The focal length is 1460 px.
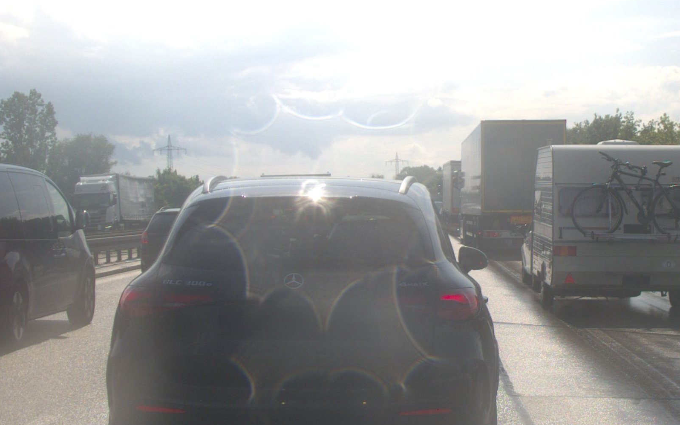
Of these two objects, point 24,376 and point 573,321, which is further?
point 573,321

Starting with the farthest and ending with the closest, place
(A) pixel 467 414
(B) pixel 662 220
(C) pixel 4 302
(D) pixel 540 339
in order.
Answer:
1. (B) pixel 662 220
2. (D) pixel 540 339
3. (C) pixel 4 302
4. (A) pixel 467 414

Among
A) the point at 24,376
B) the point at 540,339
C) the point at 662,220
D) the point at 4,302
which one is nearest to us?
the point at 24,376

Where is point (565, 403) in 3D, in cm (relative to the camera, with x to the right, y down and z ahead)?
(176, 148, 1138)

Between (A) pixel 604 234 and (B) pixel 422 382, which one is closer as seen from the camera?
(B) pixel 422 382

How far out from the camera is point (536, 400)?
37.0ft

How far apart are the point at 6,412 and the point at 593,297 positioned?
1108 centimetres

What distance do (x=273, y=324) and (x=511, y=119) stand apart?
37.6m

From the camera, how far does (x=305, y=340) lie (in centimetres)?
630

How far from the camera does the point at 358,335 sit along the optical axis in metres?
6.35

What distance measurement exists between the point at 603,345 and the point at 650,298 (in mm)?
1132

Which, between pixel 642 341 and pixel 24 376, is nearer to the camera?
pixel 24 376

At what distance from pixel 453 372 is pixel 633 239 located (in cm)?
1355

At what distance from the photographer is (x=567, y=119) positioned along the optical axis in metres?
43.3

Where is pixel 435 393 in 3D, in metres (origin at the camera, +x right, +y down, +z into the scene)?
(0.41, 0.76, 6.20)

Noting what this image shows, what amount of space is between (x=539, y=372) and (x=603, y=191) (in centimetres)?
671

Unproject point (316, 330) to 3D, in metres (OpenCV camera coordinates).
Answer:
(-0.10, 0.50, 6.31)

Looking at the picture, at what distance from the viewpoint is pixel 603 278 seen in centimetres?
1992

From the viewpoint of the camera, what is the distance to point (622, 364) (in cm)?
1981

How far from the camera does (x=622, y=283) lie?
65.5 feet

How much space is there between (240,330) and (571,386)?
6.62m

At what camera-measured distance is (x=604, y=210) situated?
2001 centimetres

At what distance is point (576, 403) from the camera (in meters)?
11.5
